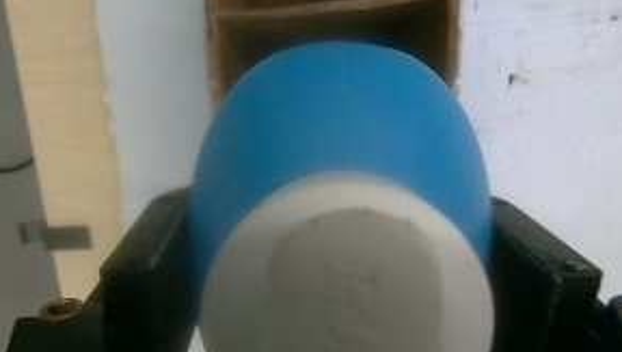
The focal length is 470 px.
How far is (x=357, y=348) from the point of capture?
0.220ft

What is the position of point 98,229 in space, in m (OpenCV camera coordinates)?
(-0.184, 0.047, 0.391)

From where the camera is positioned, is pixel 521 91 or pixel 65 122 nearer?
pixel 521 91

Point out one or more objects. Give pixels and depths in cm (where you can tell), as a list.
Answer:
- box (331,1)
- blue bottle (342,130): 7.9 cm

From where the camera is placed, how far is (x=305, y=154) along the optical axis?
77mm

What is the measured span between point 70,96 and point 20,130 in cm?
77.4

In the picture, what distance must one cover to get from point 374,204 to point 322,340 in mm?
21

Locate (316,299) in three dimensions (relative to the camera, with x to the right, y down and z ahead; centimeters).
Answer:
(0.1, 1.8, 6.7)

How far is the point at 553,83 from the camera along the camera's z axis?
34.7 cm

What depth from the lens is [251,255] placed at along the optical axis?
67 millimetres

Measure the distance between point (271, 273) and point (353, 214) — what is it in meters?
0.014

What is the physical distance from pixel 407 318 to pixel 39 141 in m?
0.397

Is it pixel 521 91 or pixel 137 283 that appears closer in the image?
pixel 137 283

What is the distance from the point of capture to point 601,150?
0.354 meters

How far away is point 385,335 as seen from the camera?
67mm

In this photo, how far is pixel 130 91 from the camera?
14.14 inches

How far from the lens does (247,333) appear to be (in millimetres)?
68

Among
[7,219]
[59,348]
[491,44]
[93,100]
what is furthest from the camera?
[7,219]
